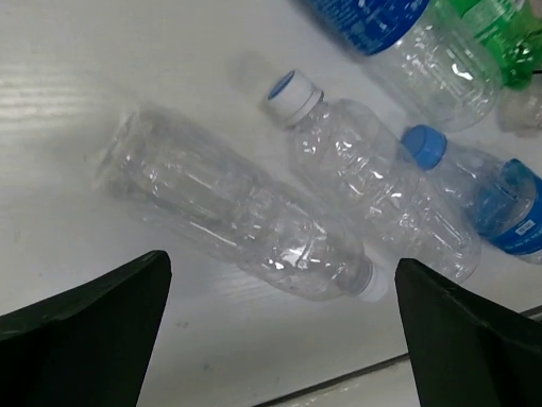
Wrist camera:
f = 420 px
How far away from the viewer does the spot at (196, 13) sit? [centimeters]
26.4 cm

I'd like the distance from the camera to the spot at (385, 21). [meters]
0.258 m

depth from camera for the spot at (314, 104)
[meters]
0.258 m

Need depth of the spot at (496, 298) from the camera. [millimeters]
429 mm

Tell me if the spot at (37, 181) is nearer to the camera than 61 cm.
yes

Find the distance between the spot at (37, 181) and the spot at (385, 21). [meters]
0.227 m

